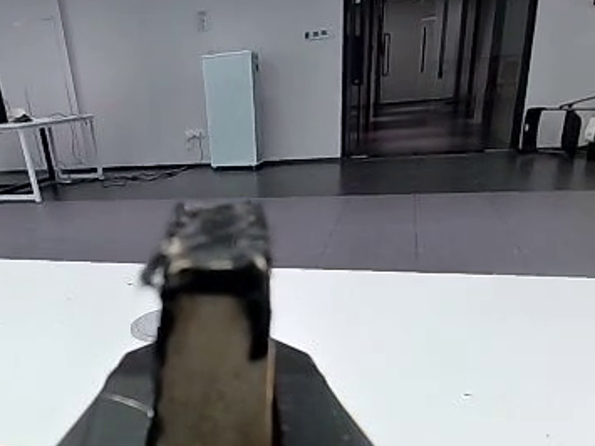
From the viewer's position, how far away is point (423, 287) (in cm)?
37.4

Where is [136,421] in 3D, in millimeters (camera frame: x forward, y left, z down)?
(60, 21, 25)

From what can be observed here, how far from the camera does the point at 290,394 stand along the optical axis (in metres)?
0.069

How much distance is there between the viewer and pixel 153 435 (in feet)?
0.193

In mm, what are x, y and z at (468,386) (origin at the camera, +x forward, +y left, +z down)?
(256, -84, 81)

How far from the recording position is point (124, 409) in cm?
6.2

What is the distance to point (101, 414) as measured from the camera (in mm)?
61

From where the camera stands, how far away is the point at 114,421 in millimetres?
60

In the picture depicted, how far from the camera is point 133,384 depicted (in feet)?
0.216

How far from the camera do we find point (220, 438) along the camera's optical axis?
57 millimetres

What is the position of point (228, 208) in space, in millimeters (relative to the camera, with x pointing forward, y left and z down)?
(73, 10, -2)

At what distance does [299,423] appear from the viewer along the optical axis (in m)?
0.064
